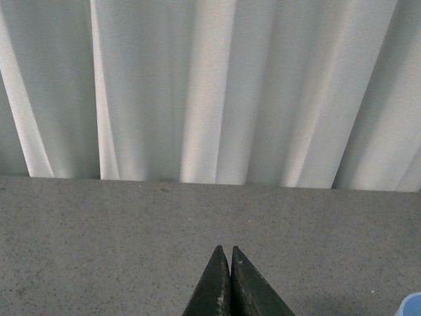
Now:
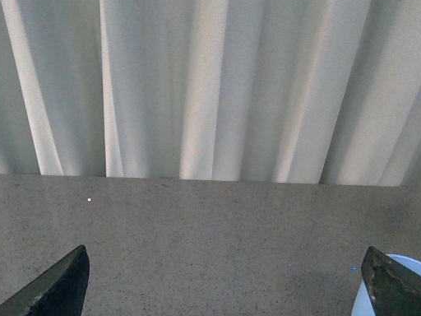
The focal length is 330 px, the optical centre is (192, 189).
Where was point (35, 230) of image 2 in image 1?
[20, 244]
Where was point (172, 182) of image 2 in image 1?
[172, 186]
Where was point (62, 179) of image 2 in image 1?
[53, 182]
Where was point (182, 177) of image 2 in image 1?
[183, 180]
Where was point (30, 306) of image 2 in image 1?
on the gripper
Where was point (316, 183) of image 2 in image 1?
[328, 187]
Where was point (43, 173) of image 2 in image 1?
[31, 174]
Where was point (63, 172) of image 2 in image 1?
[54, 174]
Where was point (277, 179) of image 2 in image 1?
[287, 183]
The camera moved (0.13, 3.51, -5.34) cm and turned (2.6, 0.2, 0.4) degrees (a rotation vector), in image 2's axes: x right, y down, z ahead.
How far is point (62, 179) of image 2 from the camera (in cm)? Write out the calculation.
Same point in image 1: (53, 182)
Lens distortion: small
With the camera's turn undone = (53, 182) rotated by (-2.6, -0.2, -0.4) degrees = (52, 198)
Parallax in y = 198 - 179 = 19 px
Pixels from centre = 198 - 189 = 9 px
Depth = (focal length * move down - pixels from centre * move ahead) / parallax = (330 * 3.51 - 9 * (-5.34)) / 19 = (1158.3 - (-48.06)) / 19 = 1206.36 / 19 = 63.5 cm
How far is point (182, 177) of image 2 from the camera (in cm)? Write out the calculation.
Same point in image 1: (183, 180)
Lens distortion: small
With the camera's turn undone = (183, 180) rotated by (-2.6, -0.2, -0.4) degrees = (182, 195)
Parallax in y = 195 - 177 = 18 px
Pixels from centre = 195 - 189 = 6 px
Depth = (focal length * move down - pixels from centre * move ahead) / parallax = (330 * 3.51 - 6 * (-5.34)) / 18 = (1158.3 - (-32.04)) / 18 = 1190.34 / 18 = 66.1 cm
